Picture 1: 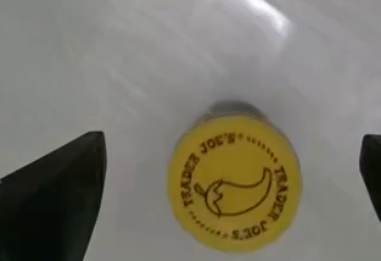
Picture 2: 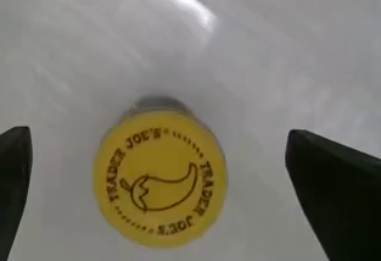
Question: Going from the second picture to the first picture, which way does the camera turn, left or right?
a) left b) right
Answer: a

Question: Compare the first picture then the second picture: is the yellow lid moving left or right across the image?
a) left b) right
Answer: a

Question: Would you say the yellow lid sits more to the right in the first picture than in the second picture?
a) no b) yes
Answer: b

